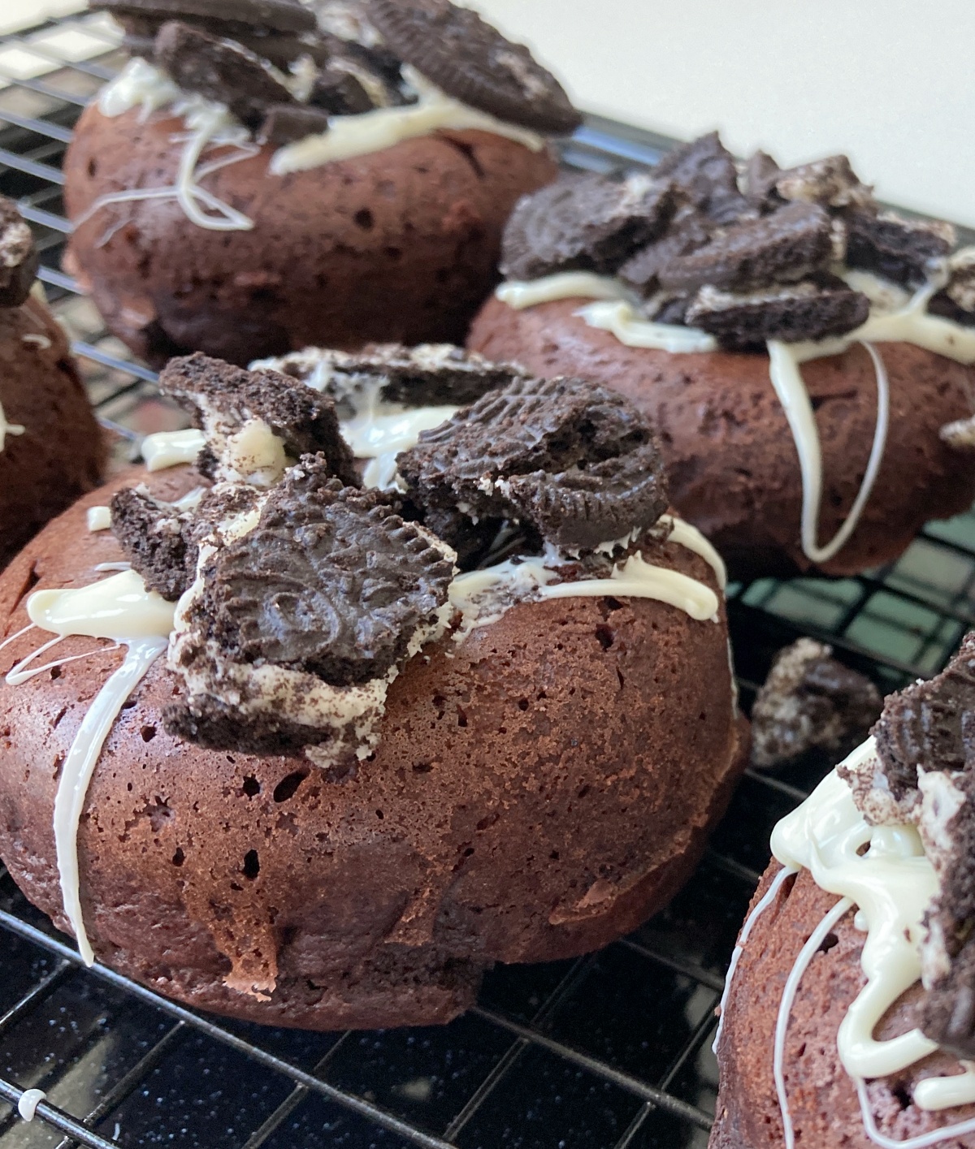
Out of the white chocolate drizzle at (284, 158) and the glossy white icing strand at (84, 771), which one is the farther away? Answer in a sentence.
When the white chocolate drizzle at (284, 158) and the glossy white icing strand at (84, 771) are compared by camera distance, the farther is the white chocolate drizzle.

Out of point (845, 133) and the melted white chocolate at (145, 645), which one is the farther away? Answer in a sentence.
When point (845, 133) and the melted white chocolate at (145, 645) are compared by camera distance, the farther is point (845, 133).

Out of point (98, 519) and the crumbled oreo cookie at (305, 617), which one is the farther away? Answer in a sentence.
When point (98, 519) and the crumbled oreo cookie at (305, 617) are compared by camera distance, the farther is point (98, 519).

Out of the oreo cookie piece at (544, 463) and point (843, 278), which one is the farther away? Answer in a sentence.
When the oreo cookie piece at (544, 463) and point (843, 278) are compared by camera distance, the farther is point (843, 278).

